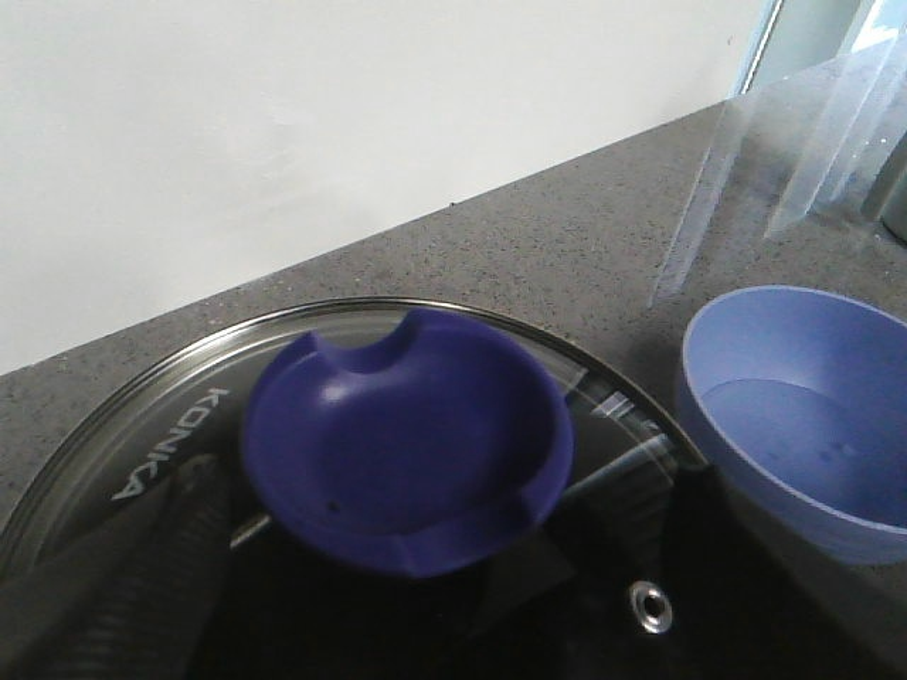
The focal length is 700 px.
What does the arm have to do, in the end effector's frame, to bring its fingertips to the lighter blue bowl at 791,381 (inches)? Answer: Right by 7.5 inches, down by 3.9 inches and forward by 9.8 inches
